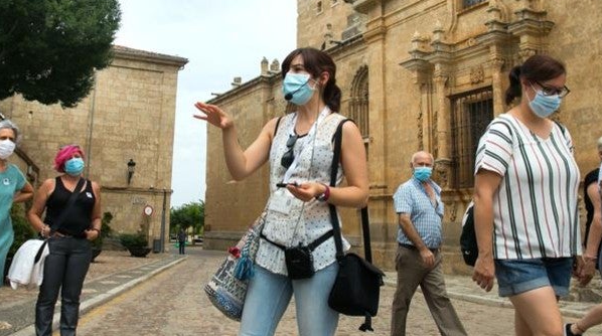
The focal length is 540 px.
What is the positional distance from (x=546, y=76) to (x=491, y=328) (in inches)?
197

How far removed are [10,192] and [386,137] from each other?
13.6 m

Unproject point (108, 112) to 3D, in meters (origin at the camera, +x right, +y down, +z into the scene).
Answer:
(-9.90, -2.85, 27.23)

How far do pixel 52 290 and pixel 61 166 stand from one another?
1.04m

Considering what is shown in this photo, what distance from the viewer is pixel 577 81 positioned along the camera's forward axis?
1201 cm

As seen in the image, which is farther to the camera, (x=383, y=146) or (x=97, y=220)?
(x=383, y=146)

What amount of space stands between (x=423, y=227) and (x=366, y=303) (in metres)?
3.28

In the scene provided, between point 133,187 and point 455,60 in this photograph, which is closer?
point 455,60

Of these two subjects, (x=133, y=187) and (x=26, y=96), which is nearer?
(x=26, y=96)

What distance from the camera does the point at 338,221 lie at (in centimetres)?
245

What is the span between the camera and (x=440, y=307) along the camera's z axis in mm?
5158

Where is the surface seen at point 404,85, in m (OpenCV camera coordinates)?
(3.15, -2.54, 16.55)

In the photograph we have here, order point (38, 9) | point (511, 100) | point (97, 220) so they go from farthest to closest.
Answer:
point (38, 9) → point (97, 220) → point (511, 100)

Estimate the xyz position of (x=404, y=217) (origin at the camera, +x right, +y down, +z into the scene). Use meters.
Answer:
(1.02, 0.50, 5.35)

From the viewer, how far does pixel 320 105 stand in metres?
2.61

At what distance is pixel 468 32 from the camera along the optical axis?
14832mm

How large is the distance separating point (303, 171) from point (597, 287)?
9681 mm

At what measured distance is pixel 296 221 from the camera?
7.74 ft

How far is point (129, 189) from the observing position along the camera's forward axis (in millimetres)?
26888

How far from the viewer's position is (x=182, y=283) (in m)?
12.5

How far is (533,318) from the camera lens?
2.61m

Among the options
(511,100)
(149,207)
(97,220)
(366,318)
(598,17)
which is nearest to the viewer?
(366,318)

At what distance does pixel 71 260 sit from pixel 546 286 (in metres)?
3.65
